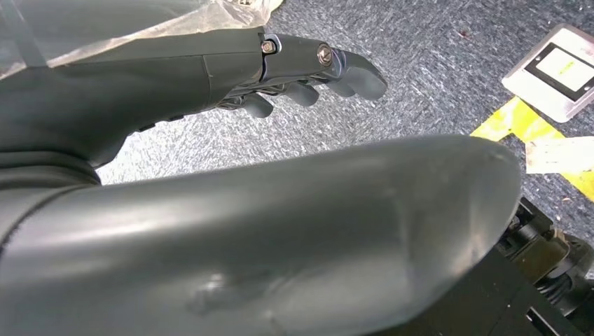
What's farther from the viewpoint: point (527, 75) or point (425, 74)? point (425, 74)
Tell me the distance between the camera and point (337, 120). (in inches) 25.7
Camera-to-point (489, 20) range, in inches? 19.6
At what distance from the camera does point (554, 41) appear, in inches? 17.4
How far away from the viewer does point (539, 253) sit, in inches? 5.9
How far are point (554, 41) and point (425, 74) from each other, in inches? 7.2
